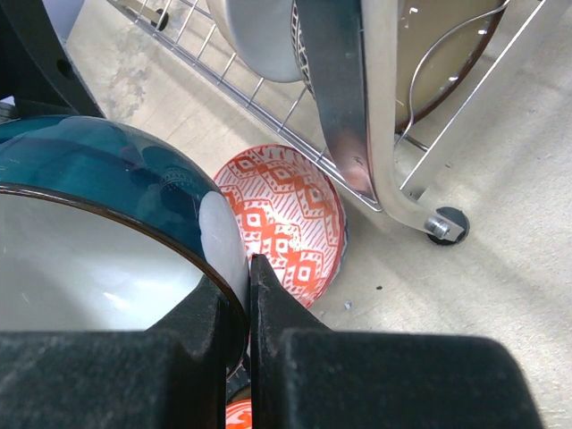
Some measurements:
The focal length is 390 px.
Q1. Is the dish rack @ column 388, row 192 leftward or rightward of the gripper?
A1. Right

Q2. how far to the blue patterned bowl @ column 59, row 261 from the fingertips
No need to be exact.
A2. 3 inches

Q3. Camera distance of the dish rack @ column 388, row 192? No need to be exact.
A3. 5 inches

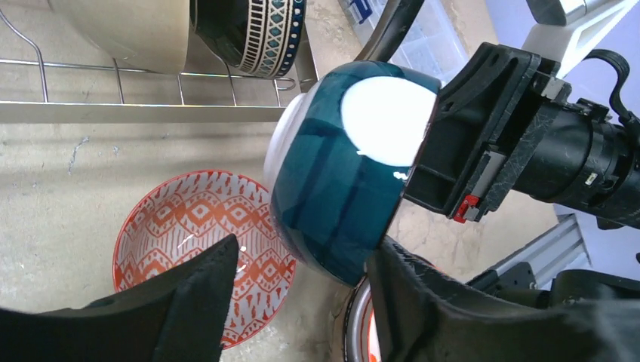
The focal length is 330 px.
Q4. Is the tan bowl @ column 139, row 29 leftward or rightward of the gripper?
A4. Left

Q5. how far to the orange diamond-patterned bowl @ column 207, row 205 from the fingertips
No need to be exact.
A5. 5 inches

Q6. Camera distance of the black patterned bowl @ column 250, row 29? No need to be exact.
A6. 8 inches

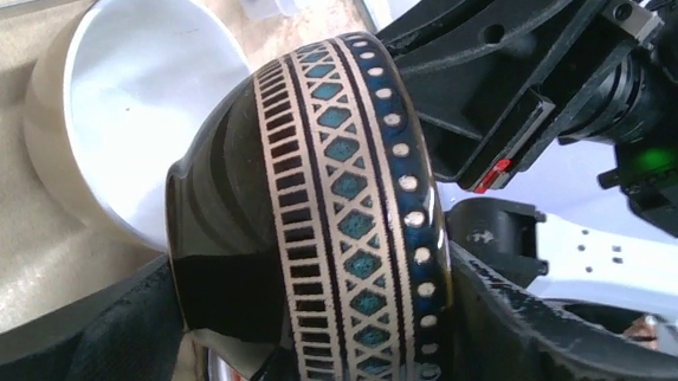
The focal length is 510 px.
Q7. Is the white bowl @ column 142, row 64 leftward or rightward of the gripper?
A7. Left

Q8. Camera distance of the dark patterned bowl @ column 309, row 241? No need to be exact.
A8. 4 inches

